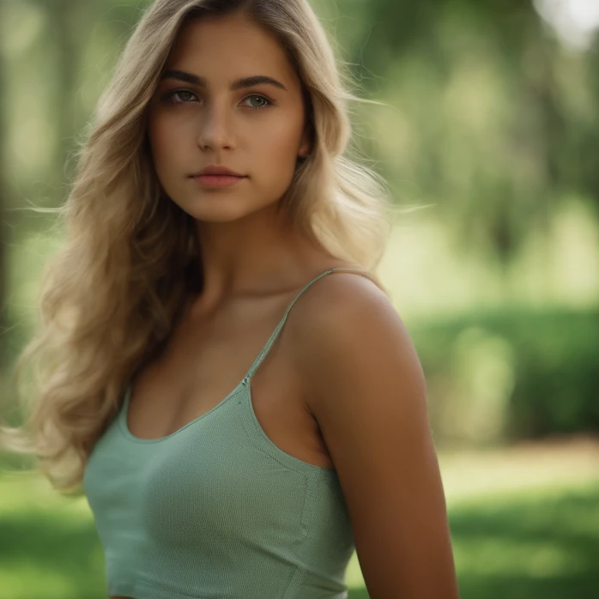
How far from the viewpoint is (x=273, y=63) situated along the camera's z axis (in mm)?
1720

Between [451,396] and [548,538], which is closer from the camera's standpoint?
[548,538]

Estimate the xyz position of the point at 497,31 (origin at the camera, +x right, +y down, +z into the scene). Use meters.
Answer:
(1.79, -2.43, 9.01)

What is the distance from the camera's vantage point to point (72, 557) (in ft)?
17.4

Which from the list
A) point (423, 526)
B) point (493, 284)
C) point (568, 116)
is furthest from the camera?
point (493, 284)

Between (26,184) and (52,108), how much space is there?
1.57 meters

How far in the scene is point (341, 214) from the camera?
194cm

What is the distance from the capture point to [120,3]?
10.4 metres

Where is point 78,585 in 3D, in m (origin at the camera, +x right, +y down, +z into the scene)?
(-1.09, 1.41, 4.84)

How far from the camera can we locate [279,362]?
1.54 m

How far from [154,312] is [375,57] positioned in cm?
812

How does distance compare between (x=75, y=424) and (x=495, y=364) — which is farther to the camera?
(x=495, y=364)

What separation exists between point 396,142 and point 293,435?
9.22m

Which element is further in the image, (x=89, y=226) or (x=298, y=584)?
(x=89, y=226)

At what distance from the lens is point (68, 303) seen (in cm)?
217

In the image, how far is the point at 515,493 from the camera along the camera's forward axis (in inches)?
271

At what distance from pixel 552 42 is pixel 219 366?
26.5 ft

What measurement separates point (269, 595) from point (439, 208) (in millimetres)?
9648

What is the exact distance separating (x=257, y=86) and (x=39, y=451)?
0.94m

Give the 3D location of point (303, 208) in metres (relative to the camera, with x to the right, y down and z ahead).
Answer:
(0.01, -0.17, 1.87)

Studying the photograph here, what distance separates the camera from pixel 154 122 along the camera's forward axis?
181 centimetres

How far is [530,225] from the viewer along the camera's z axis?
10.1 m

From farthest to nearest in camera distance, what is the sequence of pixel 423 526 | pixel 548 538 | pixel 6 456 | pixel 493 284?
pixel 493 284
pixel 6 456
pixel 548 538
pixel 423 526
